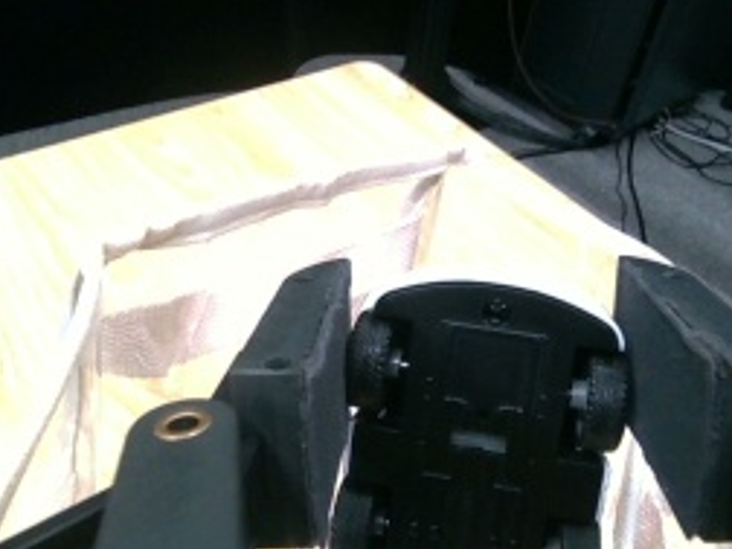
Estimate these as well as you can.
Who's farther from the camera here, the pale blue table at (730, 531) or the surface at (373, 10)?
Not found
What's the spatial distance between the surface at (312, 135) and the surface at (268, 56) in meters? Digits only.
1.10
